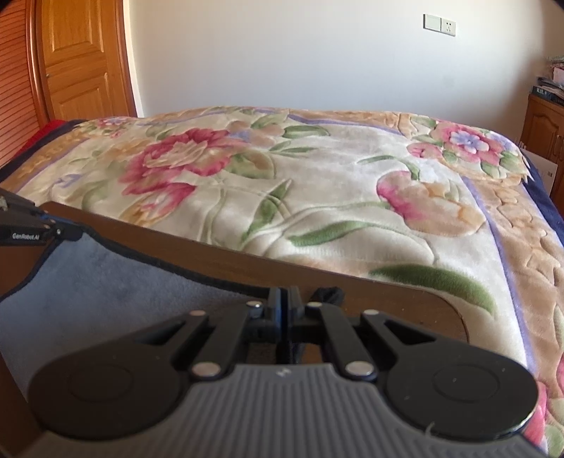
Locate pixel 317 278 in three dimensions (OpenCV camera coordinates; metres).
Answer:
(0.027, 0.038, 0.209)

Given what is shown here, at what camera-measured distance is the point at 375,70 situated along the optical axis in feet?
3.431

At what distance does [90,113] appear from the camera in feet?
3.827

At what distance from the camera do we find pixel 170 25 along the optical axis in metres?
1.116

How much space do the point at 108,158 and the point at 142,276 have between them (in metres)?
0.483

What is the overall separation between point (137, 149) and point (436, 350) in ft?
2.151

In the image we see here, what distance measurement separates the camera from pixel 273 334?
9.0 centimetres

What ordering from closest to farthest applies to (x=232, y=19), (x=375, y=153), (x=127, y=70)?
1. (x=375, y=153)
2. (x=232, y=19)
3. (x=127, y=70)

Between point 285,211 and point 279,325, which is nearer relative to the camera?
point 279,325

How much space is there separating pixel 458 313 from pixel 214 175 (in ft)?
1.213

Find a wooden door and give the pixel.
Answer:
(80,60)

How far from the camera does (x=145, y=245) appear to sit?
0.243 metres

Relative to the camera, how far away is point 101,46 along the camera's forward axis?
3.353ft

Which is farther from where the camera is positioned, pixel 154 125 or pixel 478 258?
pixel 154 125

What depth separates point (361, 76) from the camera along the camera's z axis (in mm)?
1087

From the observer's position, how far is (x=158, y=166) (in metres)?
0.439

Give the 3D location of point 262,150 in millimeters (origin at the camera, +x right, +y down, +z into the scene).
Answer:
(-41, -150, 463)

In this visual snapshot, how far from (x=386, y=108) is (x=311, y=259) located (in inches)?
48.20
